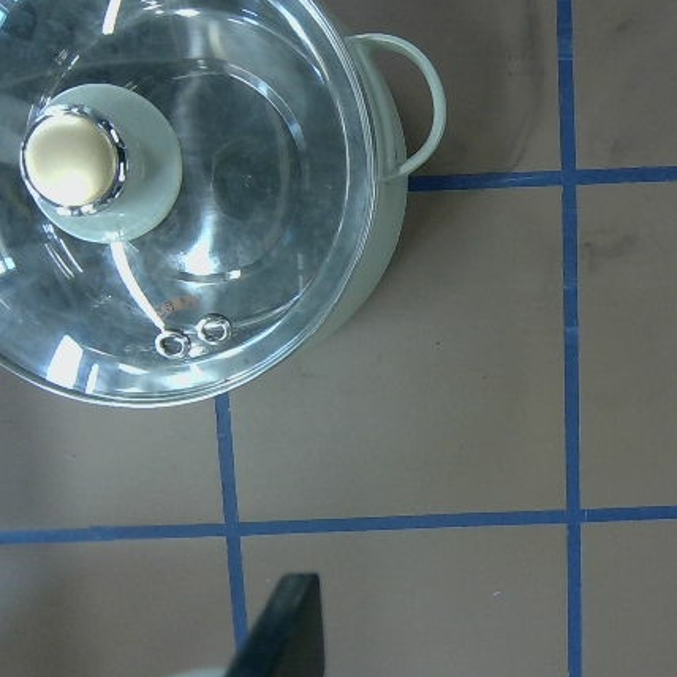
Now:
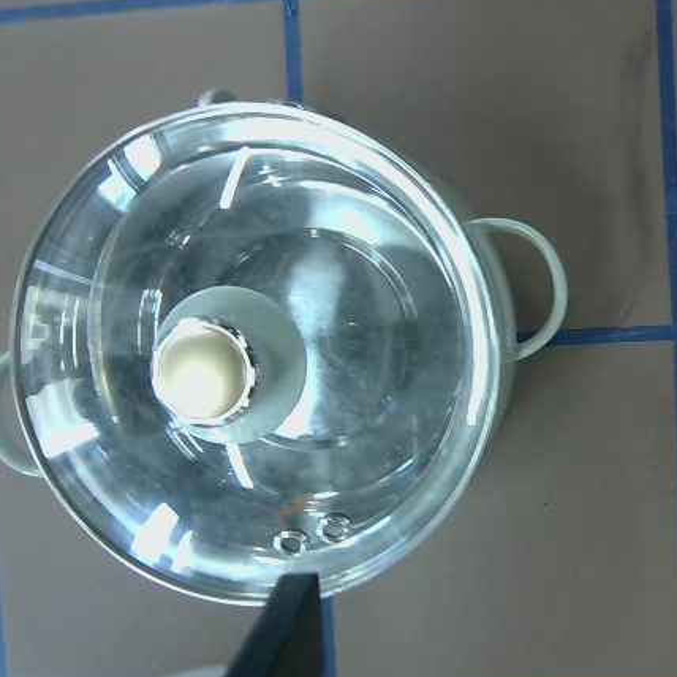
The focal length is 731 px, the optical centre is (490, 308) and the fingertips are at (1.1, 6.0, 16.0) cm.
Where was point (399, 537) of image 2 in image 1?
[282, 343]
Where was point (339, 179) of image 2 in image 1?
[224, 6]
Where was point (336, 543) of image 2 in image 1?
[217, 346]
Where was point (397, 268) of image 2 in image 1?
[284, 96]
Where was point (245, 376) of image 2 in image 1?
[115, 168]
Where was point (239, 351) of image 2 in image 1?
[110, 145]
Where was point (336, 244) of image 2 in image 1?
[223, 75]
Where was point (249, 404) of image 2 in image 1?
[118, 196]
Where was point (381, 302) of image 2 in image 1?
[272, 135]
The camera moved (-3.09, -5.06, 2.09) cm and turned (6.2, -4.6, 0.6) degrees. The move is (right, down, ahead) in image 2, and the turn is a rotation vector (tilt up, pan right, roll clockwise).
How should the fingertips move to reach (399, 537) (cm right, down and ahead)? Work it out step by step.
Same point in image 1: (282, 343)
Lens distortion: small
Without the rotation = (282, 343) rotated by (-6.2, 4.6, -0.6) degrees = (343, 423)
Parallax in y = 423 - 537 = -114 px
Pixels from centre = 423 - 308 = 115 px
Depth = (focal length × move down - pixels from centre × move ahead) / parallax = (731 × (-5.06) - 115 × 2.09) / (-114) = (-3698.86 - 240.35) / (-114) = -3939.21 / (-114) = 34.6 cm
Right of the camera = (x - centre x) × depth / focal length = (399 - 490) × 34.6 / 731 = -4.3 cm
Down from the camera = (y - centre y) × depth / focal length = (537 - 308) × 34.6 / 731 = 10.8 cm
From the fingertips = (right, down, depth) - fingertips = (-4.3, 10.8, 34.6) - (1.1, 6.0, 16.0) = (-5.4, 4.8, 18.6) cm
Between the fingers? no
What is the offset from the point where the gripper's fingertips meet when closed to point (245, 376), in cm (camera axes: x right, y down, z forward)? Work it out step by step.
Same point in image 1: (115, 168)
Lens distortion: small
Without the rotation = (115, 168) rotated by (-6.2, 4.6, -0.6) degrees = (190, 256)
Parallax in y = 256 - 376 = -120 px
Pixels from centre = 256 - 308 = -52 px
Depth = (focal length × move down - pixels from centre × move ahead) / parallax = (731 × (-5.06) - (-52) × 2.09) / (-120) = (-3698.86 - (-108.68)) / (-120) = -3590.18 / (-120) = 29.9 cm
Right of the camera = (x - centre x) × depth / focal length = (245 - 490) × 29.9 / 731 = -10.0 cm
Down from the camera = (y - centre y) × depth / focal length = (376 - 308) × 29.9 / 731 = 2.8 cm
From the fingertips = (right, down, depth) - fingertips = (-10.0, 2.8, 29.9) - (1.1, 6.0, 16.0) = (-11.1, -3.2, 13.9) cm
Between the fingers? no
